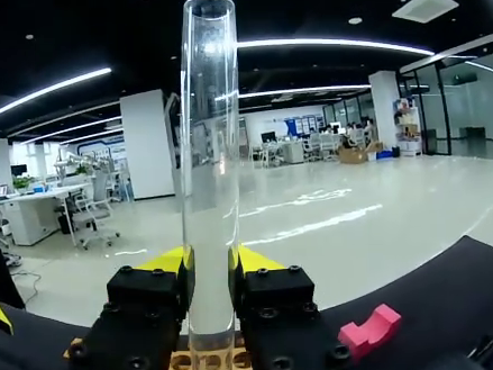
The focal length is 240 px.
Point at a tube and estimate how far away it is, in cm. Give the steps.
Position in the image: (208, 79)
Edges: (183, 200), (237, 200)
Size in the image = 237 - 183 = 54 px
Physical size ~ 2.1 cm
Distance from the camera = focal length * physical size / size in the image = 240 * 2.1 / 54 = 9.3 cm
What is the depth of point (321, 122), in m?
5.945
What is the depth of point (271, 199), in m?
3.728
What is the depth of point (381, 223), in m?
2.132
